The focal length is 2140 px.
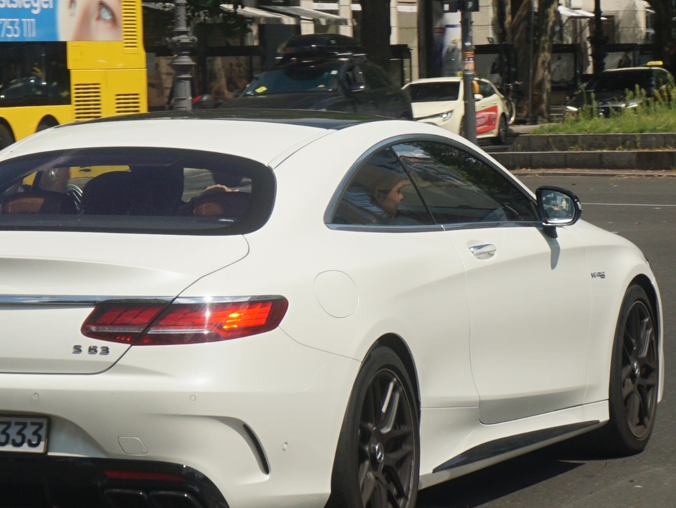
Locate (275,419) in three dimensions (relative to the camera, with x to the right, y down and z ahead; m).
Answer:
(-0.17, 0.46, 5.99)

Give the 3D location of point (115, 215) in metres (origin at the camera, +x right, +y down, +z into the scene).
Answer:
(-0.67, -0.12, 6.46)

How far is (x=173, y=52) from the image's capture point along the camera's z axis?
128 feet

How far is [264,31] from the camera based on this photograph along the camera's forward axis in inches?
2362

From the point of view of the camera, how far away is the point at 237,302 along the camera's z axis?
5.96 meters

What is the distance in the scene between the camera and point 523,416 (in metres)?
7.53

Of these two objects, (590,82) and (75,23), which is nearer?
(75,23)

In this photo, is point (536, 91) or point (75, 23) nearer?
point (75, 23)

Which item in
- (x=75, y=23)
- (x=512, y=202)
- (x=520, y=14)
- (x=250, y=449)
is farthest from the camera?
(x=520, y=14)

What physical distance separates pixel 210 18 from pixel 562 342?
133 ft

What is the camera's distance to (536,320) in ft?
25.0

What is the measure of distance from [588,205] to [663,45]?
39.6m

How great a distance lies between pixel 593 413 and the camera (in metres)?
8.11

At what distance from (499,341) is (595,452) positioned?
131 centimetres

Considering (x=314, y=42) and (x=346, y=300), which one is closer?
(x=346, y=300)

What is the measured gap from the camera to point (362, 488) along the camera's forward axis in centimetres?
636

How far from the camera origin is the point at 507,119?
41679 millimetres

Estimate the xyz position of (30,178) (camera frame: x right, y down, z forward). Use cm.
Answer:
(-98, -24, 680)

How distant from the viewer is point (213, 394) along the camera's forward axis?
5.85 m

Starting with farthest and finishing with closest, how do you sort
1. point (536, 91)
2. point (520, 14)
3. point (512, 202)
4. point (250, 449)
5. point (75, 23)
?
1. point (520, 14)
2. point (536, 91)
3. point (75, 23)
4. point (512, 202)
5. point (250, 449)

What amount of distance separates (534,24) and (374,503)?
50.7 meters

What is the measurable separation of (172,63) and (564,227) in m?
31.8

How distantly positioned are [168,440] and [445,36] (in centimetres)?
4837
